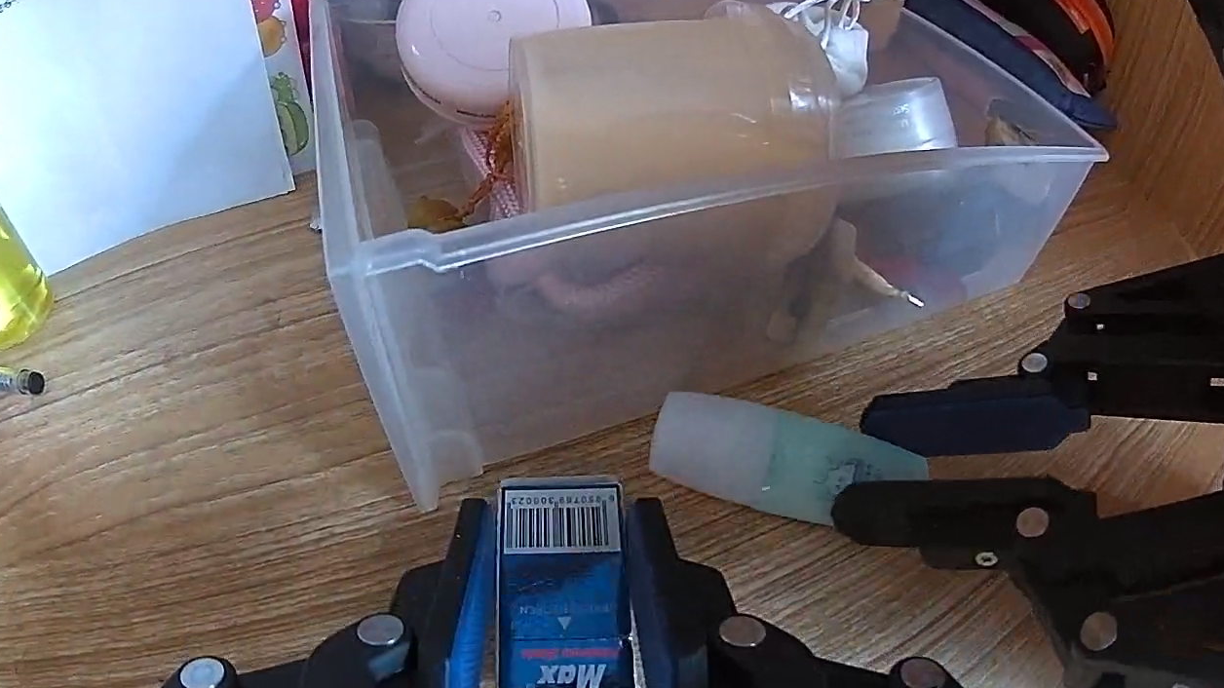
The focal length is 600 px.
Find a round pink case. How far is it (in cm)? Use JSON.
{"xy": [490, 24], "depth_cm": 15.9}
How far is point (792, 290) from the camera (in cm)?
13.3
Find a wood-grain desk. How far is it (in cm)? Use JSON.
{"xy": [173, 497], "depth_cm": 13.5}
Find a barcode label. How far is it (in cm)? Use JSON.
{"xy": [562, 526], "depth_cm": 12.0}
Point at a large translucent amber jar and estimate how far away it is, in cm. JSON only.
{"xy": [661, 117], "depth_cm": 11.0}
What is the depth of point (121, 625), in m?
0.111
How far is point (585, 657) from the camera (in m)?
0.106
